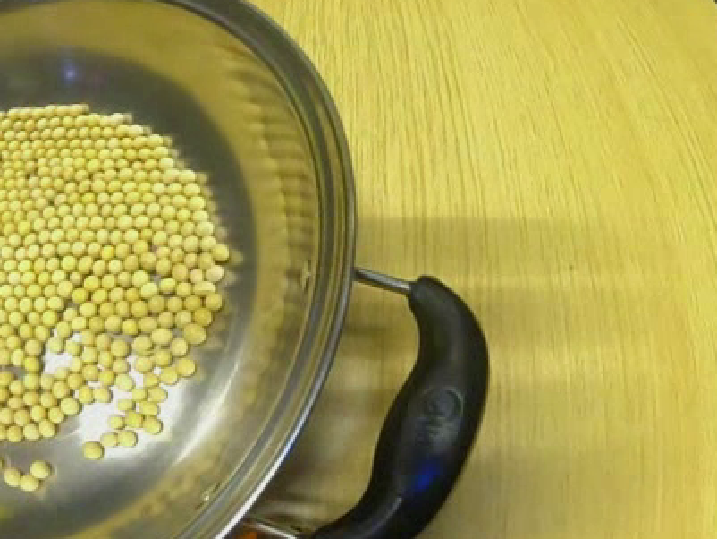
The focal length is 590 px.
nearer the camera? the spot at pixel 419,63 or the spot at pixel 603,353 -> spot at pixel 603,353
Tell which is farther away: the spot at pixel 526,396 or the spot at pixel 458,38. -> spot at pixel 458,38
Is the spot at pixel 453,162 in front of the spot at pixel 619,373, as seen from the camera? Reply YES or NO. -> NO
